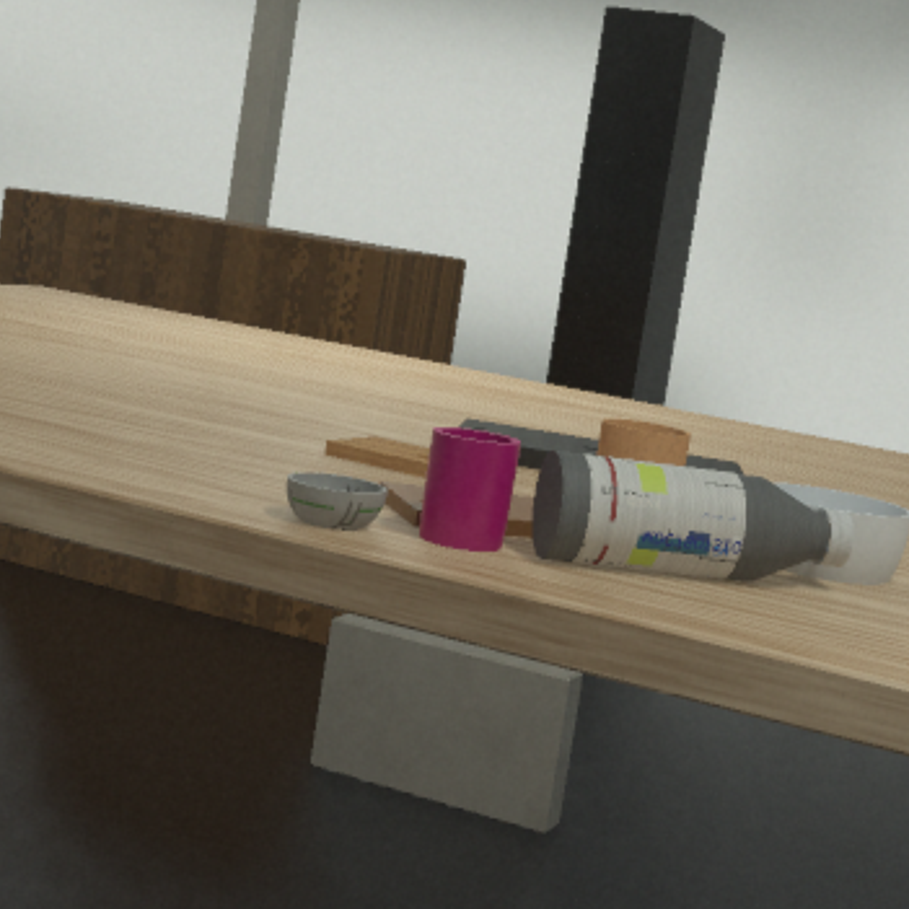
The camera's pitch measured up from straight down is 82°.
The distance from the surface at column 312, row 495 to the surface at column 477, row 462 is 8.5 centimeters.
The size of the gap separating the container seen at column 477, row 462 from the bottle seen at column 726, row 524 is 1.5 centimeters.
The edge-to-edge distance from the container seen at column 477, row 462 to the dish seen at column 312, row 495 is 1.9 centimeters.
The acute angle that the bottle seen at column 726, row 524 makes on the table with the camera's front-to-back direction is 78°.
